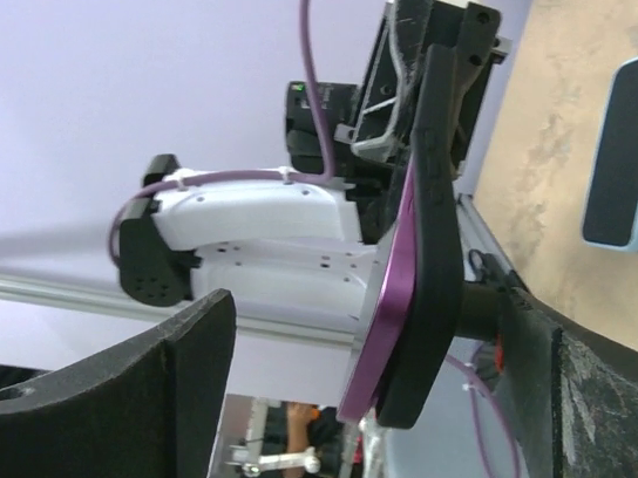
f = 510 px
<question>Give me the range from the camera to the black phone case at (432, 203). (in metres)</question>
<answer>In this image, the depth of the black phone case at (432, 203) is roughly 0.135 metres.</answer>
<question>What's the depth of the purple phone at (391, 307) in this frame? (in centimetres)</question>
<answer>The depth of the purple phone at (391, 307) is 12.6 centimetres.</answer>
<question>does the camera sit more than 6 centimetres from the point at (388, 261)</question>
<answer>yep</answer>
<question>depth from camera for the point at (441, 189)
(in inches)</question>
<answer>The point at (441, 189) is at a depth of 5.5 inches.</answer>
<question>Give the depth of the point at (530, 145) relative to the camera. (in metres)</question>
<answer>The z-distance from the camera to the point at (530, 145) is 0.575 metres.</answer>
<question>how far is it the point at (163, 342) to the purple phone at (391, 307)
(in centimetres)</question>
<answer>Measured in 3D, the distance from the point at (163, 342) to the purple phone at (391, 307) is 5.4 centimetres.</answer>
